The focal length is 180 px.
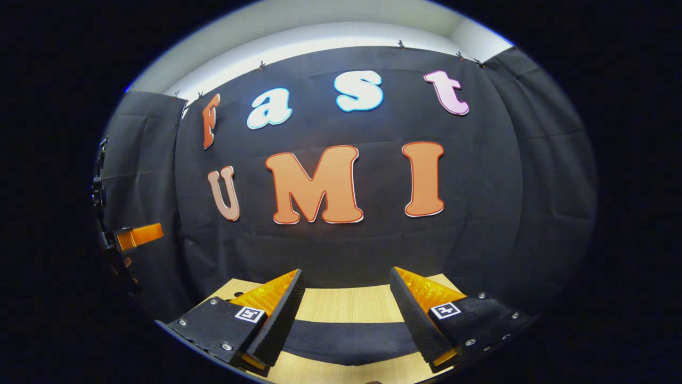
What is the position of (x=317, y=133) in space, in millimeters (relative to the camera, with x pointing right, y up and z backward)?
(-92, 269, -597)

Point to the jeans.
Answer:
(346, 341)

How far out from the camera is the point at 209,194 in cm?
74.9

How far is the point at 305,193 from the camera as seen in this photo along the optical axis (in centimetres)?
62.3

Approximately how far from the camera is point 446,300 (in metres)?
0.074

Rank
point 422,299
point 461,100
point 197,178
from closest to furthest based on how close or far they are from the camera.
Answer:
point 422,299, point 461,100, point 197,178

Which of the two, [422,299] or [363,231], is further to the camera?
[363,231]

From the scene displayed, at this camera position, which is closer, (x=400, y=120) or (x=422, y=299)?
(x=422, y=299)

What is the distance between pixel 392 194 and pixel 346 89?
1.653ft

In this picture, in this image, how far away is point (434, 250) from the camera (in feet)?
2.105

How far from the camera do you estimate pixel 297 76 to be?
57.6cm

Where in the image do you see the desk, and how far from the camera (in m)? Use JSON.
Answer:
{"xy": [346, 304], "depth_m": 0.574}

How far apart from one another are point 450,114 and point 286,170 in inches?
28.08

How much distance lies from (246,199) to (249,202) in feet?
0.074

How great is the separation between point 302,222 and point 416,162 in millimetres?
500

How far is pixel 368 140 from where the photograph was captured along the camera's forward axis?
0.574m

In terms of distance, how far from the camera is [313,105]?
58.7cm

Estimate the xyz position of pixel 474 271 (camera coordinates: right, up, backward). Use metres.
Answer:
(0.725, -0.464, -0.634)

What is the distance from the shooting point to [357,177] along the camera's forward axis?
59.7 centimetres
